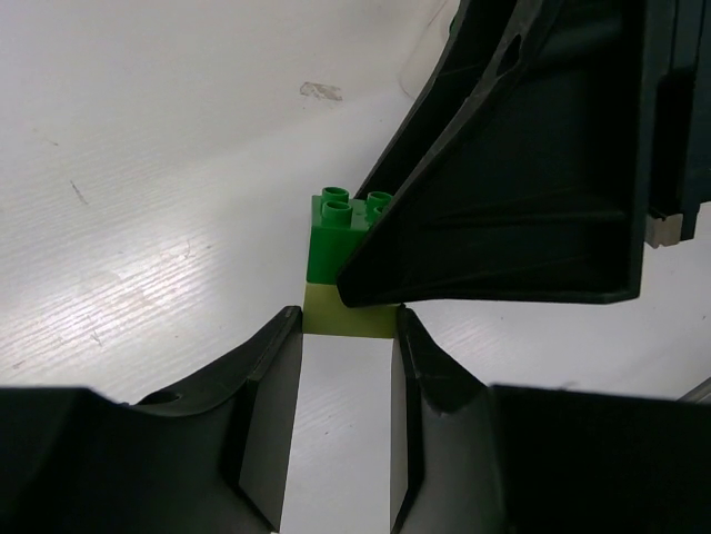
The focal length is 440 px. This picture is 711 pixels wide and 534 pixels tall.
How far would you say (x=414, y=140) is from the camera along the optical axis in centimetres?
15.4

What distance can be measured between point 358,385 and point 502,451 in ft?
1.00

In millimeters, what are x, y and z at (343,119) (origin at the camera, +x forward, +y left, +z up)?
(317, 8, 110)

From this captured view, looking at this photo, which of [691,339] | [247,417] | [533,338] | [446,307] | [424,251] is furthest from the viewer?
[691,339]

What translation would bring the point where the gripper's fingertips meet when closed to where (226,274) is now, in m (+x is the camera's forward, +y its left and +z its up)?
(0.151, 0.083, 0.014)

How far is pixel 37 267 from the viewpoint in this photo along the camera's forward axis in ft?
0.88

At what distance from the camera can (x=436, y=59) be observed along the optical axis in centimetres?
33.1

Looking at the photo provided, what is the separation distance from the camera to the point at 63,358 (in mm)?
275

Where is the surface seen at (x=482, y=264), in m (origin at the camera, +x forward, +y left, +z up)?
(0.123, -0.036, 0.002)

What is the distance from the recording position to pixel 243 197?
0.987 feet

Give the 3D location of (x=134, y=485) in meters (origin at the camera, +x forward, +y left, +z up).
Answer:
(0.051, 0.026, -0.026)

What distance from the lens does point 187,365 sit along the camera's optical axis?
0.970 feet

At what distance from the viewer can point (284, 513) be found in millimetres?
319

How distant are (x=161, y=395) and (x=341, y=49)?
302mm

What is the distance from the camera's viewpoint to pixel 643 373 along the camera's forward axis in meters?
0.41

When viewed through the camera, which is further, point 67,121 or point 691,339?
point 691,339

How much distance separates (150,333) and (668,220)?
285 millimetres

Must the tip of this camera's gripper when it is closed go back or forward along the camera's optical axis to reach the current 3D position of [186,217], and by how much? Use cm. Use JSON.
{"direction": "forward", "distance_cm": 14.2}

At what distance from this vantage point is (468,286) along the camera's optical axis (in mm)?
125

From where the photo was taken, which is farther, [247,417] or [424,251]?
[424,251]

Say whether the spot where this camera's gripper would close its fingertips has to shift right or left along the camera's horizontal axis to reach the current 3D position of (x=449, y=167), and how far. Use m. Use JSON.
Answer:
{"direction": "right", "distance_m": 0.030}

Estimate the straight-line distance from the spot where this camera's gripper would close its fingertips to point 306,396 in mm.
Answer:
188

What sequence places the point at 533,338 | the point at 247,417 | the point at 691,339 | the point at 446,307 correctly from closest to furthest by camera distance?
the point at 247,417, the point at 446,307, the point at 533,338, the point at 691,339

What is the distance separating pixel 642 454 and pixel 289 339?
10.3 cm

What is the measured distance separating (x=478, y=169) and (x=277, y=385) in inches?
2.95

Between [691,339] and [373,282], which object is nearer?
[373,282]

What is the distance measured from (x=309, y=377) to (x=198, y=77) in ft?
0.72
